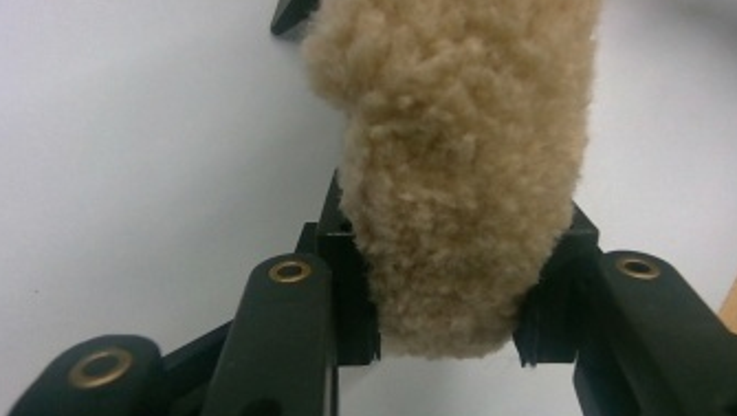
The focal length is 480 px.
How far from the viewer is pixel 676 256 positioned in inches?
7.24

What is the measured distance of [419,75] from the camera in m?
0.067

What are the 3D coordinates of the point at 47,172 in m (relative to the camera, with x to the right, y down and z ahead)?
(-0.090, -0.010, 0.142)

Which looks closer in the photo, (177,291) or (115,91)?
(177,291)

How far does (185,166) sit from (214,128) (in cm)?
1.7

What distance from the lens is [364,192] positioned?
0.078 metres

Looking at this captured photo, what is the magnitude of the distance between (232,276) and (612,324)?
0.103 metres

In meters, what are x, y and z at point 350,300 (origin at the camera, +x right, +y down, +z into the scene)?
(-0.003, 0.017, 0.089)

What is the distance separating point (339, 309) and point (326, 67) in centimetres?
4.4

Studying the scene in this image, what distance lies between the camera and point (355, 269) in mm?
87

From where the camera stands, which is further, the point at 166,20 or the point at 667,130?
the point at 667,130

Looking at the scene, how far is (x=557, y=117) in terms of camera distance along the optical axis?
70 millimetres

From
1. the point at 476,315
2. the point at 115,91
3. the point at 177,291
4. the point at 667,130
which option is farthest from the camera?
the point at 667,130

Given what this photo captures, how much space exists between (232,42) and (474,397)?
14.8cm

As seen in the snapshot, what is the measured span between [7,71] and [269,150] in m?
0.080

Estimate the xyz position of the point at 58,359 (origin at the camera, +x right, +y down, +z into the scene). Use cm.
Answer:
(-4.0, 2.0, 6.4)

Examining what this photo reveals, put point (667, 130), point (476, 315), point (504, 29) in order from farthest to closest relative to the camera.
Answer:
point (667, 130), point (476, 315), point (504, 29)

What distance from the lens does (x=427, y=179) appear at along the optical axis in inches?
2.89

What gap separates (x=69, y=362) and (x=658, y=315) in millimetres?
80

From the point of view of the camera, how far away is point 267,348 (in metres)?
0.063

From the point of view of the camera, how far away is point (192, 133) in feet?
0.521

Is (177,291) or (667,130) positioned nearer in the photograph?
(177,291)

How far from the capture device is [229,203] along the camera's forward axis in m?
0.150
